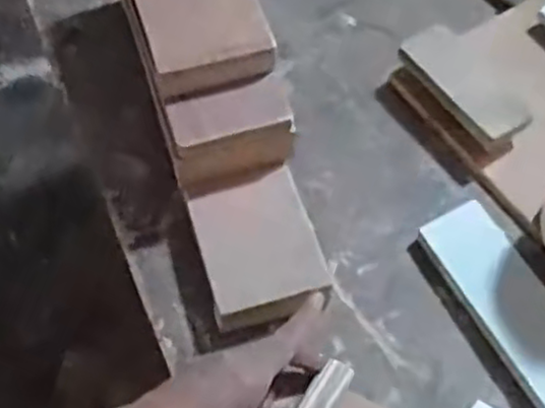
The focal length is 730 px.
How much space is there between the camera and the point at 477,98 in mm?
572

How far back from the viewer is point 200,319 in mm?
519

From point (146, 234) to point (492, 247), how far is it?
0.255m

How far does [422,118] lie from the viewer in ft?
1.998

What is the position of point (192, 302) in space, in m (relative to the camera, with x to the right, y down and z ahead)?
(-0.058, 0.072, 0.529)

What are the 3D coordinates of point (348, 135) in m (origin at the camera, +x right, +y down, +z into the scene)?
(0.061, -0.056, 0.607)

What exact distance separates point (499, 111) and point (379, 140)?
94 mm

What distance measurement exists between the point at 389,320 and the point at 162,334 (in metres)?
0.162

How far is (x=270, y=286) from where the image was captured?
50.0 centimetres

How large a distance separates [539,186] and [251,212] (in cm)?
23.7

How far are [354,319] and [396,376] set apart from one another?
1.89 inches

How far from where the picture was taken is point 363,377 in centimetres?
50.8

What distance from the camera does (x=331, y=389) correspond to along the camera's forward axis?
461mm

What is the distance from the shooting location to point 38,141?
1671mm

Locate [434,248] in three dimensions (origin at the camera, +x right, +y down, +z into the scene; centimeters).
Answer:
(11.8, 3.3, 54.4)

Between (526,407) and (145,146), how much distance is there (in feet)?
1.153

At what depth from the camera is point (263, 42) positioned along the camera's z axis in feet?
1.653

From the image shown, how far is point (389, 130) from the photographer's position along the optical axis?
607 millimetres
